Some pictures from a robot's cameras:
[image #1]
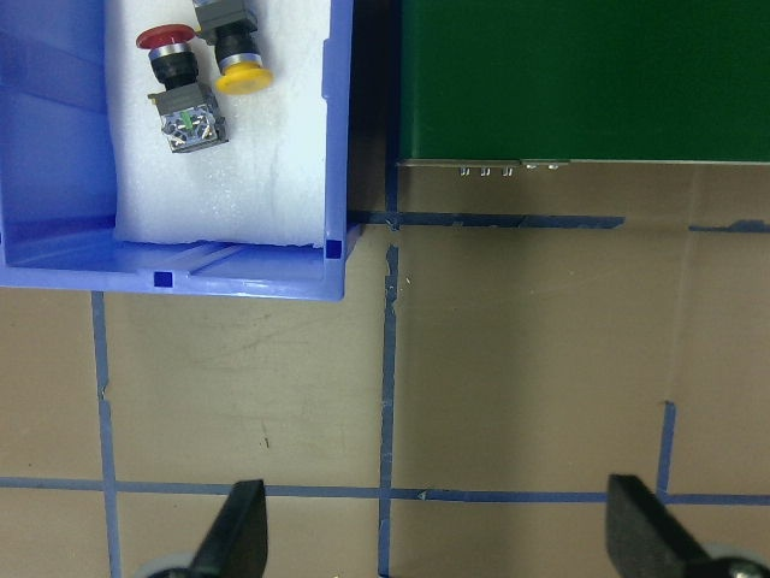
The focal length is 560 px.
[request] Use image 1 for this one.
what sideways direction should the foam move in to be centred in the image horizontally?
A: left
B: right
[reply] B
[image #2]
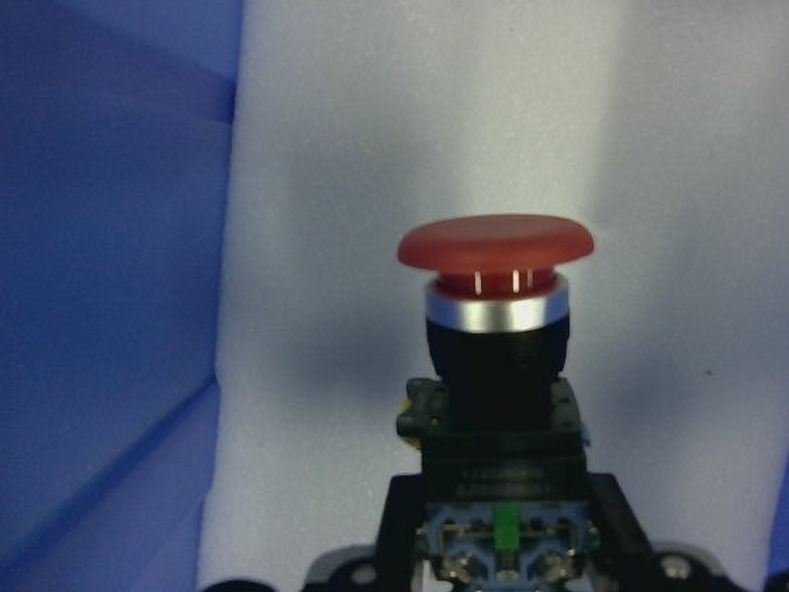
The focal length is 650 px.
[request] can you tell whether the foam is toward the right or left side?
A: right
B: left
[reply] A
